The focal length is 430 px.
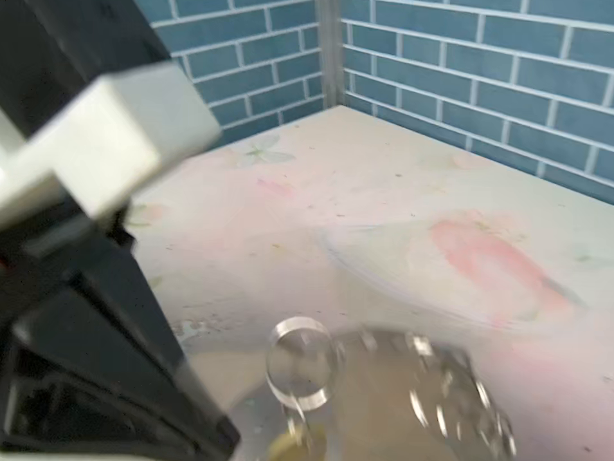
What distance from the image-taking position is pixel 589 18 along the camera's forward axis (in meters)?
0.463

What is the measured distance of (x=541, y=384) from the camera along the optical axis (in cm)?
31.0

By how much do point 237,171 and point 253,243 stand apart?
18.0 centimetres

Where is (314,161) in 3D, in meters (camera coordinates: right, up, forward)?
(0.016, 0.094, 0.653)

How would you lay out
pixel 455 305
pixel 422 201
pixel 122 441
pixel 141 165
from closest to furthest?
pixel 141 165 < pixel 122 441 < pixel 455 305 < pixel 422 201

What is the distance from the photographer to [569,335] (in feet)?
1.126

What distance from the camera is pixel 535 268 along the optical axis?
0.412 metres

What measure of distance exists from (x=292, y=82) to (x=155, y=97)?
0.778 m

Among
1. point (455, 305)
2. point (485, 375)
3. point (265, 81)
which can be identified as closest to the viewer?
point (485, 375)

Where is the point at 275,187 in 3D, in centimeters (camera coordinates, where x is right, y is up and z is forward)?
(-3.8, 5.3, 60.1)

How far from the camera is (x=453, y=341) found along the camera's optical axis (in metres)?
0.354

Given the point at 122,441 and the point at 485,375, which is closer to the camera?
the point at 122,441

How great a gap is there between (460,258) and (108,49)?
0.398 metres

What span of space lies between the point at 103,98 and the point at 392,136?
0.652m

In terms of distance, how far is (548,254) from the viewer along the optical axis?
428 mm

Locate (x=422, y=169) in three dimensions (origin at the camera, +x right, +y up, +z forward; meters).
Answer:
(0.166, 0.079, 0.600)

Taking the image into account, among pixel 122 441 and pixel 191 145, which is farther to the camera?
pixel 122 441

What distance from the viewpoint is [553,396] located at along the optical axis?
0.987ft

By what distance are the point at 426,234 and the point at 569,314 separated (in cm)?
16.7

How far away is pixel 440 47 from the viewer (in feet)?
2.137

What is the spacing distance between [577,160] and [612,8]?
0.171 metres

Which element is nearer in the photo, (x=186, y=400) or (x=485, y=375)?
(x=186, y=400)

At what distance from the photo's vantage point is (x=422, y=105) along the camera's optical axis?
726 mm
